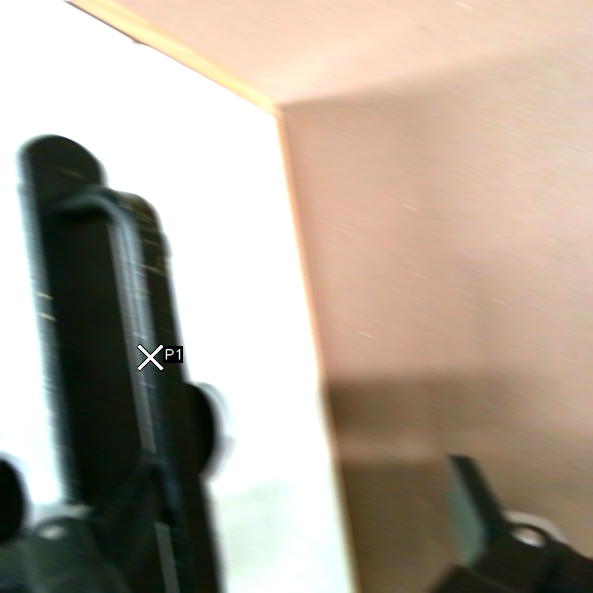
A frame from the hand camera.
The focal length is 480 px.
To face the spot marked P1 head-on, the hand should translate two inches left and two inches up.
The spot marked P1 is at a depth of five inches.
